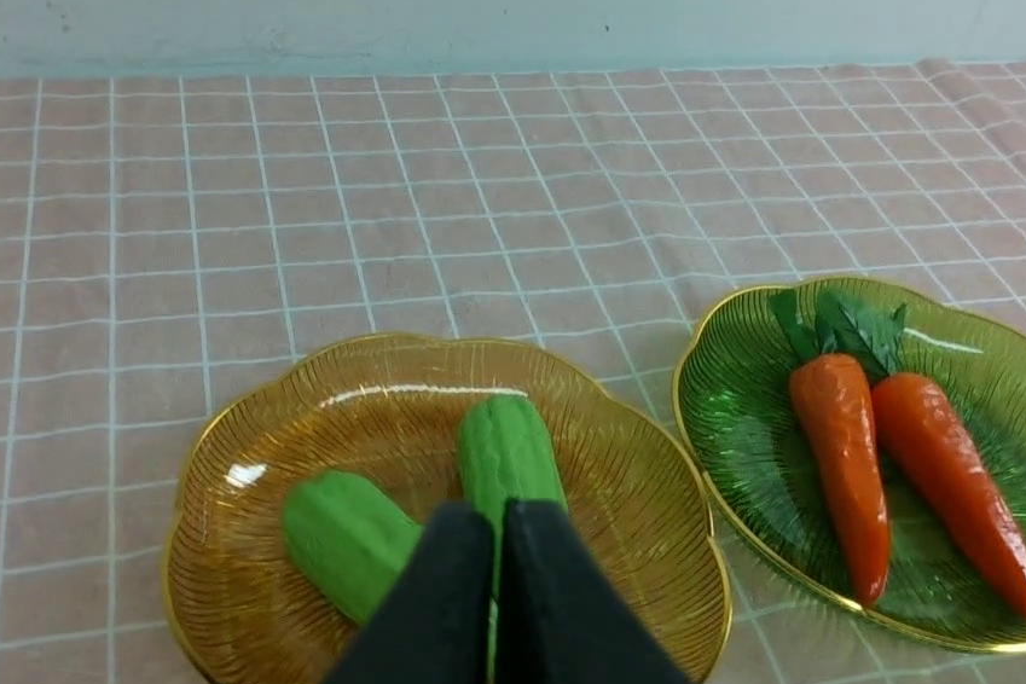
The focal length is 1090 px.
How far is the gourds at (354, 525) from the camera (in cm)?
46.4
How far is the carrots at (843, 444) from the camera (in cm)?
53.6
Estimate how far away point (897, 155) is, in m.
0.84
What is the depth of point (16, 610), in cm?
47.2
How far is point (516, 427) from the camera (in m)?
0.52
